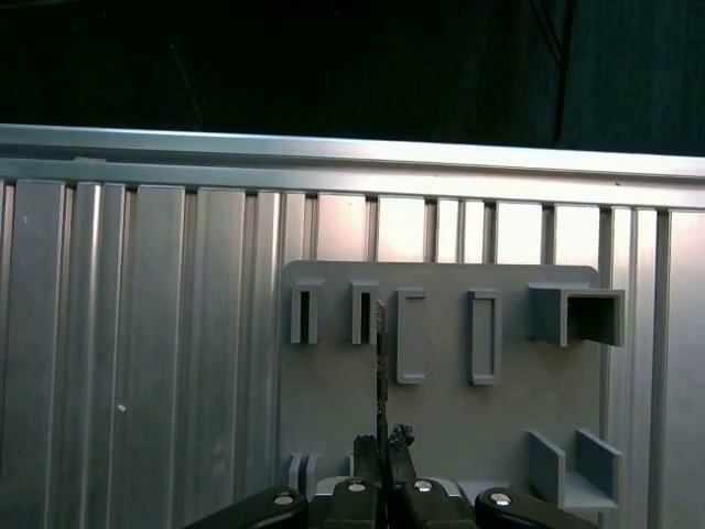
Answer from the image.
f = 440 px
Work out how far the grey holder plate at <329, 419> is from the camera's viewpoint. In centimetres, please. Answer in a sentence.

The distance between the lens and the grey holder plate at <329, 419> is 27.9 cm.

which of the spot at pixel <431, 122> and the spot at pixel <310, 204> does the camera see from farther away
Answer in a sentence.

When the spot at pixel <431, 122> and the spot at pixel <310, 204> are compared by camera distance, the farther is the spot at pixel <431, 122>.

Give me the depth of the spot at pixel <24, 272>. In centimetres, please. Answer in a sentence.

The range from the camera to the spot at pixel <24, 272> is 28.0 cm.

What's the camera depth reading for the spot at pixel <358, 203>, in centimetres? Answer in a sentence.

The camera is separated from the spot at pixel <358, 203> by 28.7 cm.

